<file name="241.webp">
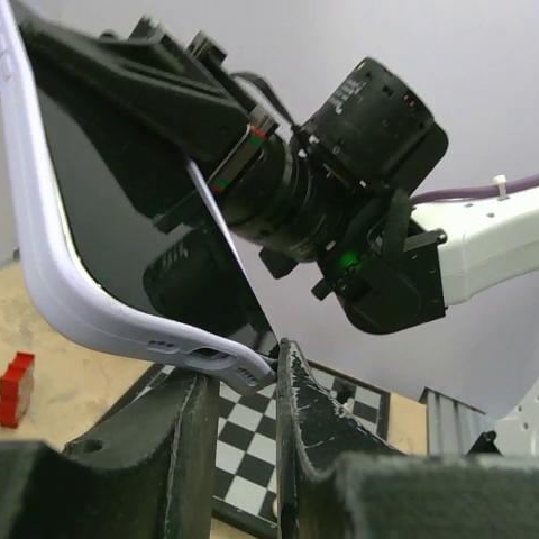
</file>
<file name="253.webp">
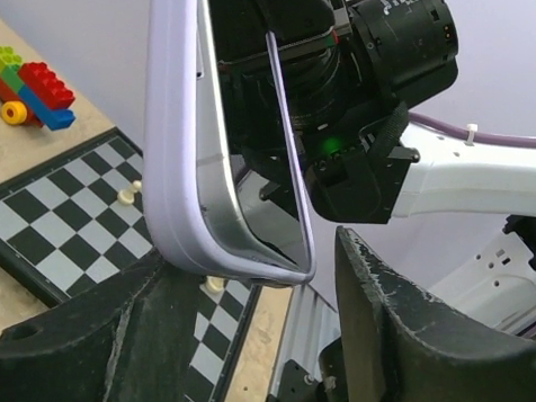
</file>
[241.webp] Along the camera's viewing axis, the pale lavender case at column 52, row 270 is 8.2 centimetres out.
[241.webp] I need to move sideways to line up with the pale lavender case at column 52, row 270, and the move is 3.0 centimetres left.
